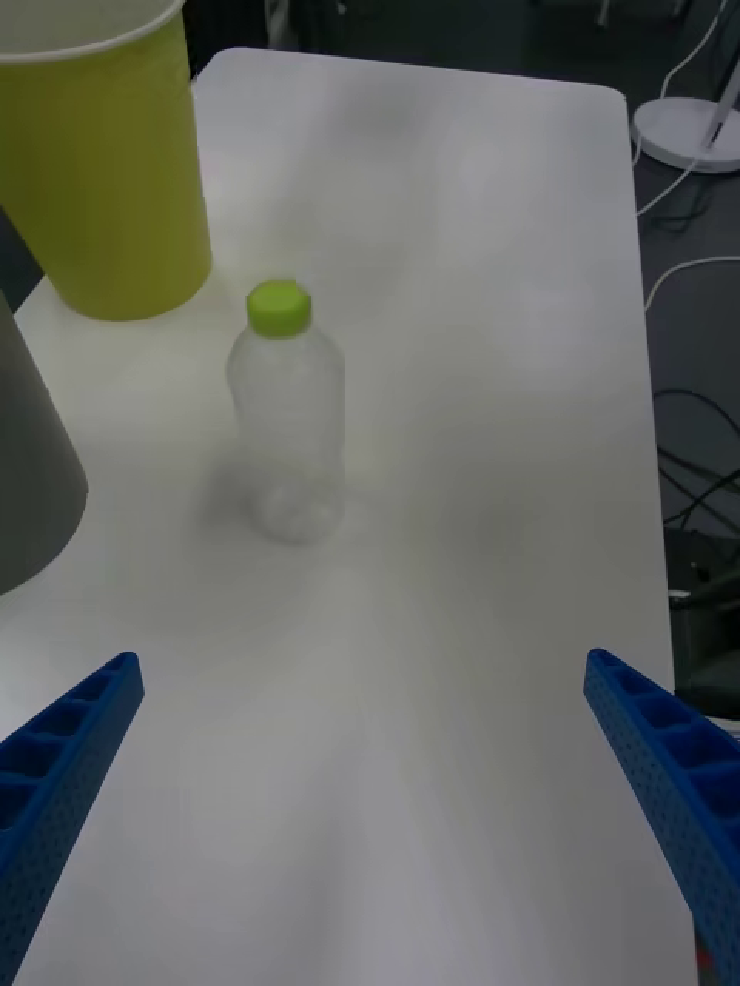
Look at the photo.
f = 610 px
Q1. Looking at the picture, what's the actual width of the bottle seen at <287, 418>?
A1. ~64mm.

Q2. Which has the larger distance to the camera, the bottle seen at <287, 418> or the green bin seen at <108, 162>?
A2. The green bin.

